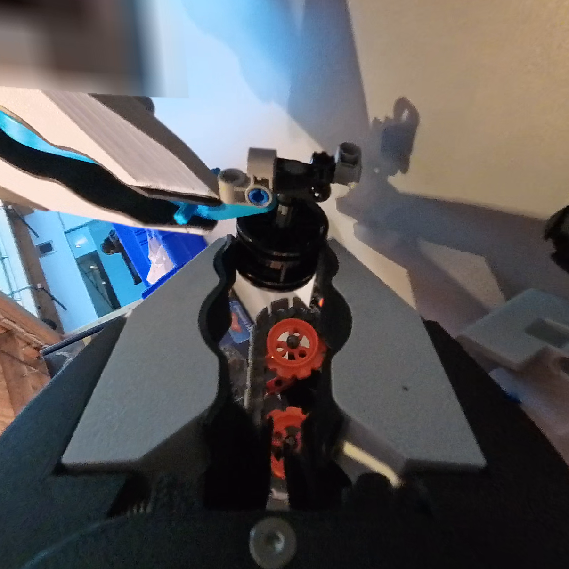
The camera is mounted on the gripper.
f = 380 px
### Depth reading at the surface at column 373, row 170?
(A) 26.2 cm (B) 12.6 cm
B

### Depth reading at the surface at column 181, row 425?
(A) 10.3 cm (B) 15.6 cm (C) 6.8 cm (D) 4.4 cm
C

### Depth reading at the surface at column 196, row 134?
(A) 20.9 cm (B) 14.5 cm (C) 30.2 cm (D) 10.0 cm
C

### Depth reading at the surface at column 364, row 347?
(A) 1.9 cm (B) 8.5 cm (C) 4.1 cm (D) 17.8 cm
B

### Depth reading at the surface at column 199, row 216?
(A) 23.1 cm (B) 6.4 cm (C) 12.2 cm (D) 3.4 cm
C

### Depth reading at the surface at column 220, row 71?
(A) 10.9 cm (B) 38.0 cm (C) 20.3 cm
C

